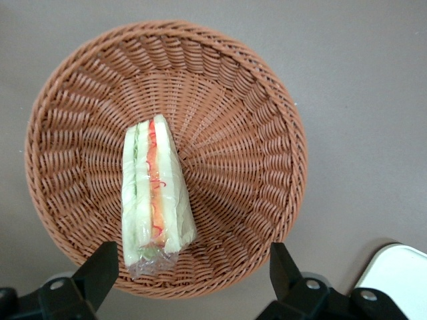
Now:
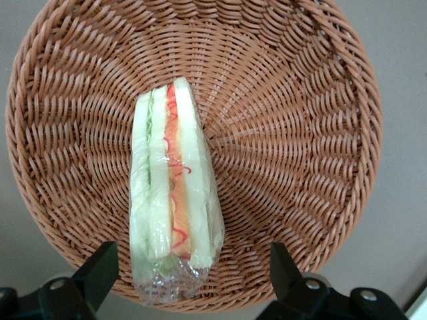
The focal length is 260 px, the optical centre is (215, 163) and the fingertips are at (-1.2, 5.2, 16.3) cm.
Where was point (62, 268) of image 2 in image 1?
[66, 265]
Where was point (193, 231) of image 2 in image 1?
[166, 226]
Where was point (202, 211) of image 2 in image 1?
[173, 212]
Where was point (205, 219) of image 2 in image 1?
[175, 218]
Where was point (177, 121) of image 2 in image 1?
[156, 148]
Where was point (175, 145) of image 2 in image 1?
[154, 166]
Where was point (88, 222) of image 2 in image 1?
[87, 228]
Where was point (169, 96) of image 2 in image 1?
[150, 128]
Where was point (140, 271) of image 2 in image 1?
[130, 256]
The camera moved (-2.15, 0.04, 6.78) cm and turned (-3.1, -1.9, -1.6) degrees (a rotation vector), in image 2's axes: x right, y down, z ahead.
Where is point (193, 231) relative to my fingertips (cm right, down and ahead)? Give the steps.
Match in image 1: (166, 226)
Lens distortion: small
With the camera's turn undone = (166, 226) rotated by (3.1, 1.9, 1.6) degrees = (174, 210)
Disparity in y = 210 - 231 = -21 px
Pixels from centre = 210 - 163 = 47 px
Depth = (focal length * move down - pixels from centre * move ahead) / disparity = (260 * 0.04 - 47 * 6.78) / (-21) = (10.4 - 318.66) / (-21) = -308.26 / (-21) = 14.7 cm
Right of the camera = (x - centre x) * depth / focal length = (193 - 215) * 14.7 / 260 = -1.2 cm
Down from the camera = (y - centre y) * depth / focal length = (231 - 163) * 14.7 / 260 = 3.8 cm
Offset = (right, down, depth) - fingertips = (-1.2, 3.8, 14.7) - (-1.2, 5.2, 16.3) = (0.0, -1.4, -1.6) cm
Is that point where the fingertips would close? maybe
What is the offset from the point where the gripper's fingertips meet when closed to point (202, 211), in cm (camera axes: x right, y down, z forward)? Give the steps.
Match in image 1: (173, 212)
Lens distortion: small
With the camera's turn undone = (173, 212) rotated by (3.1, 1.9, 1.6) degrees = (181, 196)
Disparity in x = 181 - 202 = -21 px
Pixels from centre = 181 - 215 = -34 px
Depth = (focal length * move right - pixels from centre * move ahead) / disparity = (260 * (-2.15) - (-34) * 6.78) / (-21) = (-559 - (-230.52)) / (-21) = -328.48 / (-21) = 15.6 cm
Right of the camera = (x - centre x) * depth / focal length = (202 - 215) * 15.6 / 260 = -0.8 cm
Down from the camera = (y - centre y) * depth / focal length = (211 - 163) * 15.6 / 260 = 2.9 cm
Offset = (right, down, depth) - fingertips = (-0.8, 2.9, 15.6) - (-1.2, 5.2, 16.3) = (0.4, -2.3, -0.7) cm
Is that point where the fingertips would close? no
